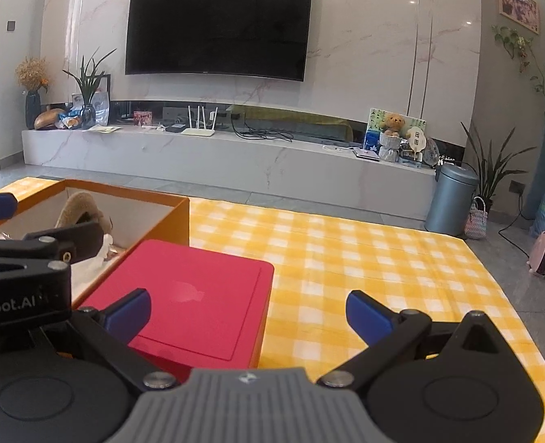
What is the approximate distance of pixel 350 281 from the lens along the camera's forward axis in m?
0.45

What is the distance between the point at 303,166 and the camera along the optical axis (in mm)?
1809

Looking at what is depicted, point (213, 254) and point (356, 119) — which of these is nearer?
point (213, 254)

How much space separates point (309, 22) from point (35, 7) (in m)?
2.54

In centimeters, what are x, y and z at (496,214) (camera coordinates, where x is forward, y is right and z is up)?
(204.0, 188.2, 5.9)

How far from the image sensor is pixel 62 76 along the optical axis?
1.96 meters

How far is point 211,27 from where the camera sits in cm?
165.9

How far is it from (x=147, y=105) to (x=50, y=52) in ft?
4.03

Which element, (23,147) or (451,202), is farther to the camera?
(23,147)

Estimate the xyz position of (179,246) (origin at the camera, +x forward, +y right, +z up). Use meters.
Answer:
(0.267, -0.084, -0.023)

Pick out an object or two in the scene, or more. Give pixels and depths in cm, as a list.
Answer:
- red lid [193,295]: 21.2 cm

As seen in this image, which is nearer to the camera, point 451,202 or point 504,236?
point 451,202

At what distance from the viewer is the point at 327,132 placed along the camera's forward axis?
1.98m

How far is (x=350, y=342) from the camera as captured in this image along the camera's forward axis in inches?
13.42

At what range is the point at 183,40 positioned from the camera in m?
1.71

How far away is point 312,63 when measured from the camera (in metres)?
1.78

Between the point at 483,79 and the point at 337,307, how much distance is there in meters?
2.24

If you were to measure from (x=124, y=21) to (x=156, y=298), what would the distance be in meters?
2.42
